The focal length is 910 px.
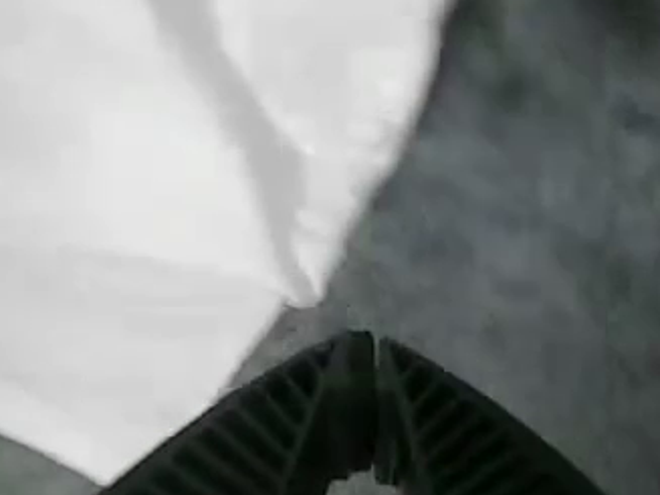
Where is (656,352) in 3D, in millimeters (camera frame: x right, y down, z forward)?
(71, 23, 193)

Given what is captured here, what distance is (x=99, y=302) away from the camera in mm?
204

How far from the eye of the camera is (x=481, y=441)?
108 millimetres

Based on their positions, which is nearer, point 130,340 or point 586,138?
point 586,138

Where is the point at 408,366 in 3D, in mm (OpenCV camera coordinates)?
(11, 17, 126)

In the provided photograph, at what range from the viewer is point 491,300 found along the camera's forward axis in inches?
7.57

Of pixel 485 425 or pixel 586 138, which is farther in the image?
pixel 586 138

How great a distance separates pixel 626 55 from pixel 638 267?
4.6 cm

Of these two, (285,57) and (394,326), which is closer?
(285,57)

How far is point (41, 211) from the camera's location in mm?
195

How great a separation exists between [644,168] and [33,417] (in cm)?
14.9

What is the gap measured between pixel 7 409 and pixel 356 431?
0.124 meters

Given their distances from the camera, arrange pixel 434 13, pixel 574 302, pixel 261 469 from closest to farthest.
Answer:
pixel 261 469
pixel 434 13
pixel 574 302

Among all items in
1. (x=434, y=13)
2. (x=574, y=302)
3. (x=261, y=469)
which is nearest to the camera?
(x=261, y=469)

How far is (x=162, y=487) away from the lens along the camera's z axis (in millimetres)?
101

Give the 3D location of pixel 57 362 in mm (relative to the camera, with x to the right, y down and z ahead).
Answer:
(-60, 26, 213)

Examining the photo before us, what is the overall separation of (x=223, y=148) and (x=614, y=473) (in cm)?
11.8

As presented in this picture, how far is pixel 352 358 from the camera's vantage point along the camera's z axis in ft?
0.426

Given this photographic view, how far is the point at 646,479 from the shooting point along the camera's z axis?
0.211 metres

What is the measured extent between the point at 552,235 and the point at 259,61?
6.8 centimetres

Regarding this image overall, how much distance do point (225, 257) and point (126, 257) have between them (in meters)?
0.021

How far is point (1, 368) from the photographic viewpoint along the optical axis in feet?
0.708

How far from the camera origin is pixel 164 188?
189 millimetres
